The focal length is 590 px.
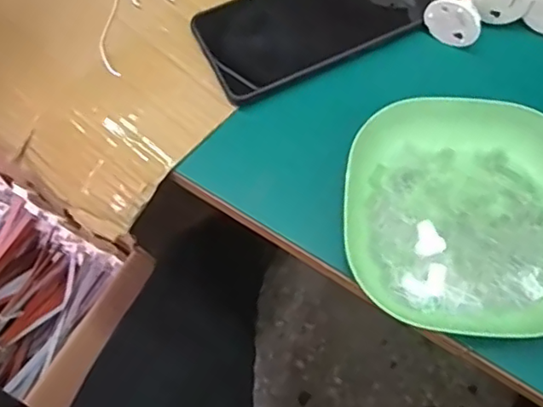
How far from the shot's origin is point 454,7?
0.379m

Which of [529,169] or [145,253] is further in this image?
[145,253]

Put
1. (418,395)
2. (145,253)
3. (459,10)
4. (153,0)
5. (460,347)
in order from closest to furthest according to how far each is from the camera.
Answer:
(460,347)
(459,10)
(153,0)
(145,253)
(418,395)

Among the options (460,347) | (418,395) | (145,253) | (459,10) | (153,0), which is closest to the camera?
(460,347)

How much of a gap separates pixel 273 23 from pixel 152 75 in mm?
92

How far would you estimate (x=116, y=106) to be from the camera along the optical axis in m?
0.397

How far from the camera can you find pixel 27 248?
3.230 feet

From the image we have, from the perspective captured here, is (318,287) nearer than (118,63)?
No

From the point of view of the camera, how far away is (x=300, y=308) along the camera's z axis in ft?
3.532

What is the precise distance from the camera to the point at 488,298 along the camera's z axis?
33.2 cm

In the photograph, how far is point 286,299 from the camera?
3.550ft

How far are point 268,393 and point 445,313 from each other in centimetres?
79.1

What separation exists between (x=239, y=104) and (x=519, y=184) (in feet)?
0.615

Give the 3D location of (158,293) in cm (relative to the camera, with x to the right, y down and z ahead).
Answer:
(-11.7, 9.3, 62.7)

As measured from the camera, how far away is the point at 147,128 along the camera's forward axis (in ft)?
1.284

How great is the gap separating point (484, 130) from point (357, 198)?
0.319 ft

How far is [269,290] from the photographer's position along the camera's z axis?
108.8 cm

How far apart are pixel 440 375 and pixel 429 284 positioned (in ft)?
2.520

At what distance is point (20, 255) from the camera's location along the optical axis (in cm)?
98.5

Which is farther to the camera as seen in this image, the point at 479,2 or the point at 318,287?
the point at 318,287

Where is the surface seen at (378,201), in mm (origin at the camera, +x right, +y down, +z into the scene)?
(66, -2, 359)

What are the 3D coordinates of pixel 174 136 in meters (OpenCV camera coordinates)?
(-0.063, -0.044, 0.387)

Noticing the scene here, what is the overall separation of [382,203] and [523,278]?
9.2cm
